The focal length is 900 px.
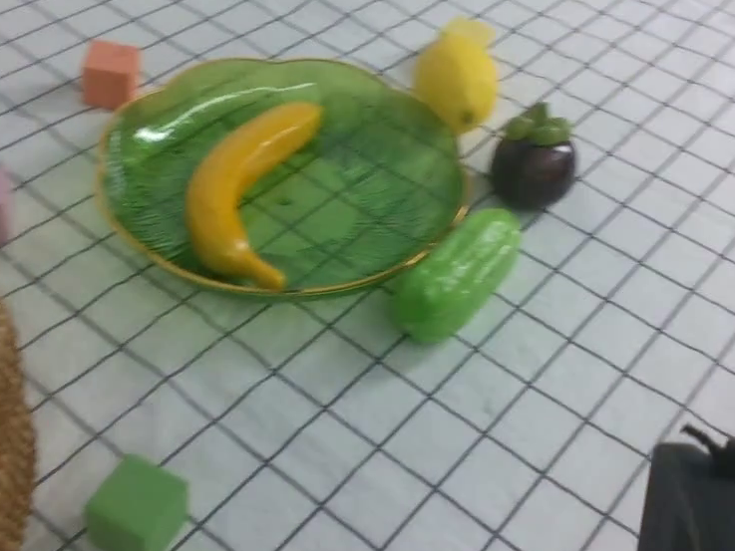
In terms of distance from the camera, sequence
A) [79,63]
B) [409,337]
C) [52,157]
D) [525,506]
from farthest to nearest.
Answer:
[79,63], [52,157], [409,337], [525,506]

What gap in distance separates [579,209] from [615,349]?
0.439 feet

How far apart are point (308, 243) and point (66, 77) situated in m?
0.26

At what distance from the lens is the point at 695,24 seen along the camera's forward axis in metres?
0.88

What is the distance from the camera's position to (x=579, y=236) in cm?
64.2

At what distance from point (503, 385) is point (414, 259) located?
95 millimetres

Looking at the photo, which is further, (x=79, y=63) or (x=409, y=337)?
(x=79, y=63)

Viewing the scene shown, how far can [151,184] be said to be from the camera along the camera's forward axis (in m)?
0.62

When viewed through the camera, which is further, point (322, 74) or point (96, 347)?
point (322, 74)

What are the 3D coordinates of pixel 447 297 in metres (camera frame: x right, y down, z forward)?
(0.047, 0.013, 0.531)

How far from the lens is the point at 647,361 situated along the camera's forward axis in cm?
56.5

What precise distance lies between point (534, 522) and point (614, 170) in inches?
12.83

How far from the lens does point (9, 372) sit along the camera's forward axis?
385mm

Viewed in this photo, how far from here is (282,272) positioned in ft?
1.92

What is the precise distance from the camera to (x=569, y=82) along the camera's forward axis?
0.79 m

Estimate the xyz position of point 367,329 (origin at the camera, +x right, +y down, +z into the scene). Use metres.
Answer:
(0.000, 0.034, 0.560)

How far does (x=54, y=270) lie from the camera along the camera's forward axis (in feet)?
1.86

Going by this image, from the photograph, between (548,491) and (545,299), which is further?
(545,299)

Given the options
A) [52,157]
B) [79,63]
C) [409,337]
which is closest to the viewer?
[409,337]

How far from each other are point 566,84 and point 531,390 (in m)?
0.34

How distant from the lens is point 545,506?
0.48 metres

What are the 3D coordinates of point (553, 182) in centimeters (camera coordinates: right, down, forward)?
(12.9, -6.4, 62.6)

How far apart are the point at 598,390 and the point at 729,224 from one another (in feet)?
0.68
